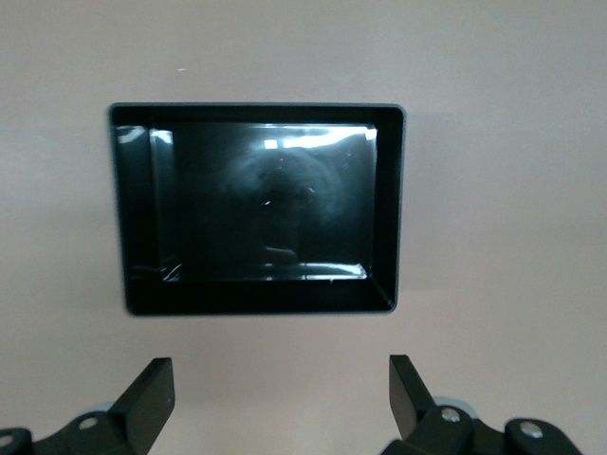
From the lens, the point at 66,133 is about 0.481 meters away.
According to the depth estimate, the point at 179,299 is 0.474 meters from the camera.
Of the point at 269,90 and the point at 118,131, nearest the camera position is the point at 118,131.
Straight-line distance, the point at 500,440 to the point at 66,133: 0.562 meters.
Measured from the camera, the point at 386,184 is 0.465 meters away.
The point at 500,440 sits 0.099 meters from the camera.
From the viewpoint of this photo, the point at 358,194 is 0.508 meters away.
